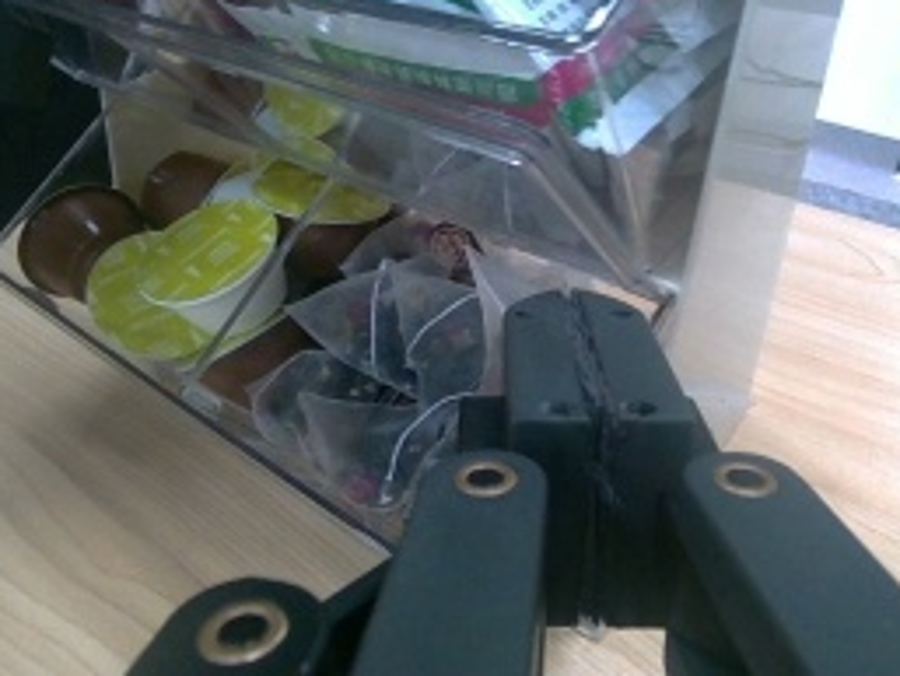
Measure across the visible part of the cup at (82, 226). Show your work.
Physical size ≈ 4.8 cm
Edge pixels: (36, 281), (113, 190)
Apparent size = √((113 − 36)² + (281 − 190)²) = 119 px
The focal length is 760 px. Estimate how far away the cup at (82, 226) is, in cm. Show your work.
Depth = focal length × physical size / apparent size = 760 × 4.8 / 119 = 30.7 cm
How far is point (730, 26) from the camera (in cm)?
16.6
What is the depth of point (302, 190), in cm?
28.9
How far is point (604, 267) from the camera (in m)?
0.192
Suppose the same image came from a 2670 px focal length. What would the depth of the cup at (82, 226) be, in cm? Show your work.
Depth = focal length × physical size / apparent size = 2670 × 4.8 / 119 = 107.7 cm
